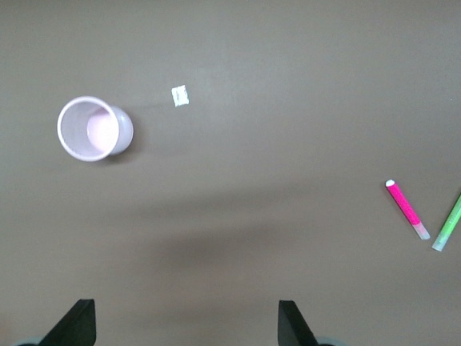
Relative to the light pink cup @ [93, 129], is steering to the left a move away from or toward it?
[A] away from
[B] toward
B
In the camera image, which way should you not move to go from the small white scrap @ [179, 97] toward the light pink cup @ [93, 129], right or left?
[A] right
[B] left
A
